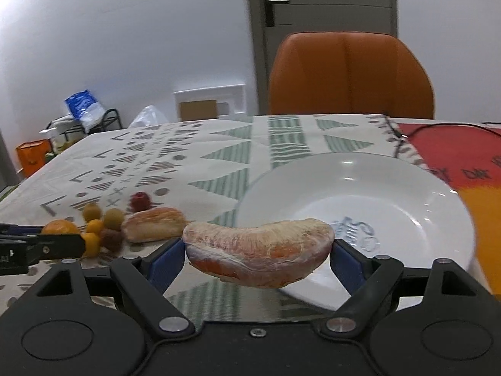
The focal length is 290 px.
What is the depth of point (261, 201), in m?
0.264
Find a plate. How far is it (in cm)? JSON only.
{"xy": [403, 189], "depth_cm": 26.4}
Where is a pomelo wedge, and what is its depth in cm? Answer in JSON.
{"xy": [259, 252], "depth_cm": 12.2}
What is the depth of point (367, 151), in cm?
38.7
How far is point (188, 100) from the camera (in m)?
1.740
